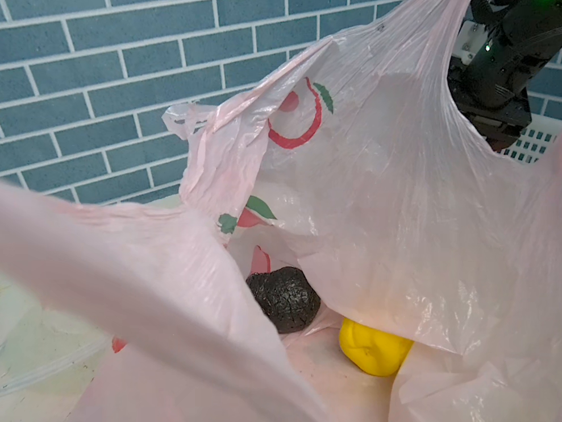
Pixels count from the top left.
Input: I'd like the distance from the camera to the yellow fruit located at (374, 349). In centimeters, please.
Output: 30.7 centimeters.
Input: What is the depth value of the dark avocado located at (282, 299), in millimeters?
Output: 334 millimeters.
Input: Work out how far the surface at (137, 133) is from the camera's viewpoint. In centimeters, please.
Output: 64.7 centimeters.
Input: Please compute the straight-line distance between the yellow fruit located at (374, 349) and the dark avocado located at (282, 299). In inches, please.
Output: 3.4 inches.
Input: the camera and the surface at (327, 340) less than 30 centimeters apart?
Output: No.
